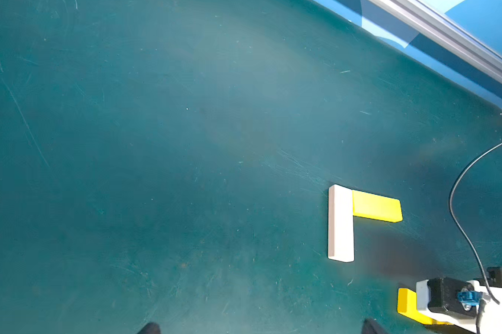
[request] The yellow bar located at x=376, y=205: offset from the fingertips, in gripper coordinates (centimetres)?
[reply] right by 15.2, down by 9.8, forward by 21.3
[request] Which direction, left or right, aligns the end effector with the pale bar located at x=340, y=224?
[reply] right
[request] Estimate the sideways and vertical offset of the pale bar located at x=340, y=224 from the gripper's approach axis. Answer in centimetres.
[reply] right by 9.2, down by 9.7
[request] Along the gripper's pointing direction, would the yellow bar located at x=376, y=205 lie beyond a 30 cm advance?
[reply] no
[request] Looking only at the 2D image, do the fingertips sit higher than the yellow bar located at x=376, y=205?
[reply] no
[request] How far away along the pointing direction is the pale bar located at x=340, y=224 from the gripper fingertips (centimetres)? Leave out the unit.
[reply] 17.4
